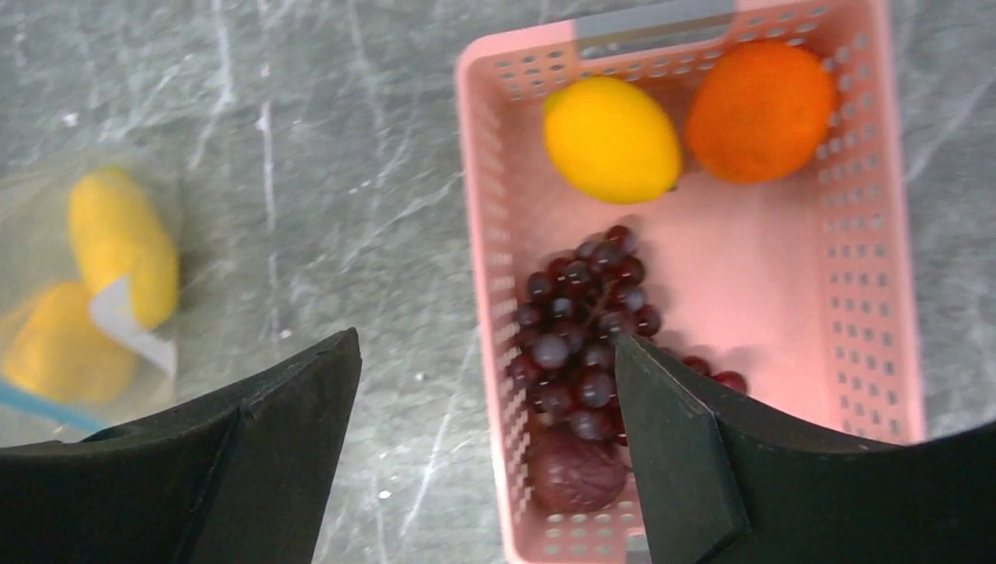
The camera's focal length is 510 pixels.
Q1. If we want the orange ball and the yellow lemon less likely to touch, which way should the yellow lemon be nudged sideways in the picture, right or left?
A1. Left

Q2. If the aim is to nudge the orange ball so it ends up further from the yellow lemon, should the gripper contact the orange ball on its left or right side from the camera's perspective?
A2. Left

